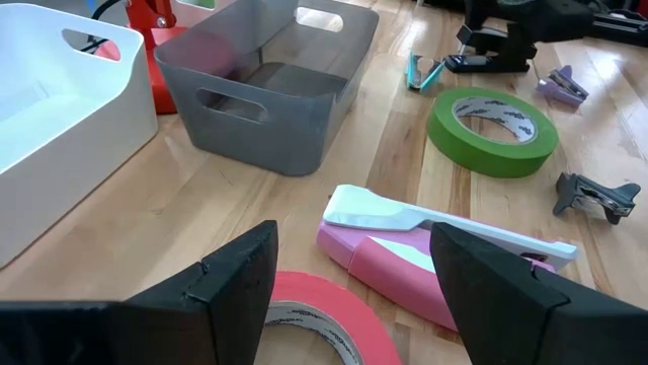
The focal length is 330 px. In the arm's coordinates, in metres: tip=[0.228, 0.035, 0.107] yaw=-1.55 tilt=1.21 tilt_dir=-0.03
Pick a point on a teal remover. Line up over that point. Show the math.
Teal remover: pixel (420, 70)
Where the gripper would land: below the picture
Gap right in the picture: about 0.125 m
Gap up in the picture: about 0.360 m
Picture right, in the arm's axes = (cos(yaw), sin(yaw)) = (cos(-1.55), sin(-1.55)) = (0.021, -1.000)
Picture up, in the arm's axes = (-sin(yaw), cos(yaw)) = (1.000, 0.021)
Move = gap right * picture right + gap up * picture up = 0.125 * (0.021, -1.000) + 0.360 * (1.000, 0.021) = (0.363, -0.117) m
Goal = tip + move = (0.228, 0.035) + (0.363, -0.117) = (0.591, -0.082) m
Distance to move = sqrt(0.363^2 + (-0.117)^2) = 0.381 m
Lined up to begin with (within 0.02 m)? 0.381 >= 0.02, so no
